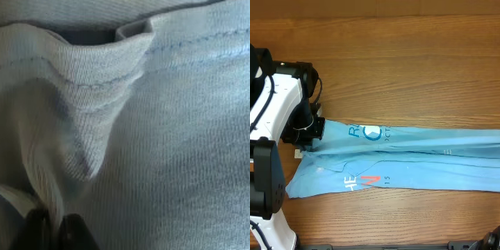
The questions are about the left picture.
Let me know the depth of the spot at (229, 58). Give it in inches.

5.6 in

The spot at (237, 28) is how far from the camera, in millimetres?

140 mm

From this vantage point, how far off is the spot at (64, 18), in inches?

5.3 in

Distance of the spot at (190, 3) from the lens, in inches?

5.5 in

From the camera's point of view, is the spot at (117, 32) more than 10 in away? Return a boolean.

False

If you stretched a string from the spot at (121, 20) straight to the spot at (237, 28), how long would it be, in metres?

0.041 m

